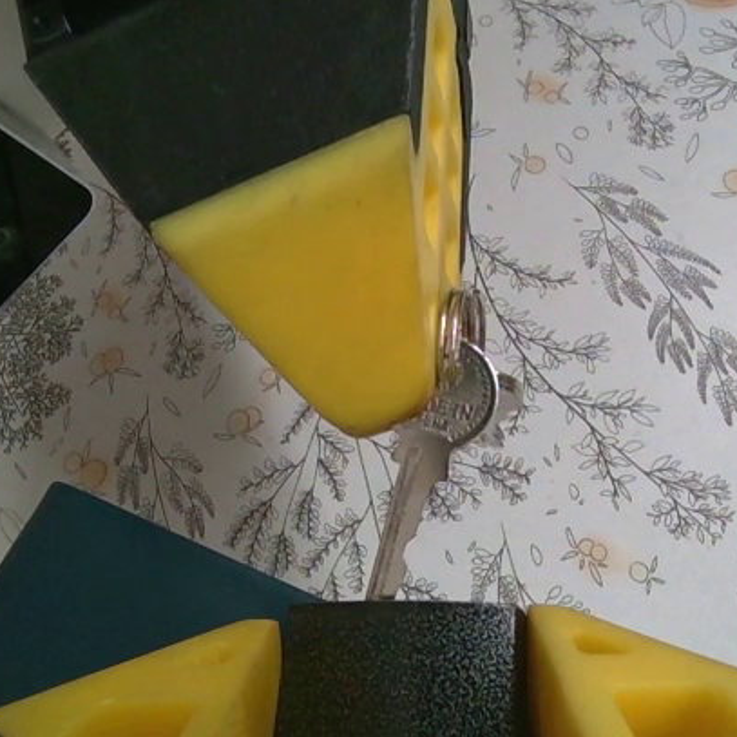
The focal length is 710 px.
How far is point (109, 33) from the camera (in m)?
0.094
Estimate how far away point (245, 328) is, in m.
0.093
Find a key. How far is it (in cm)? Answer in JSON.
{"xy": [422, 471], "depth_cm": 10.4}
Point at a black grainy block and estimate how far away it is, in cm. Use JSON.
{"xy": [402, 707], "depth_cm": 8.1}
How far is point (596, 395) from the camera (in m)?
0.235
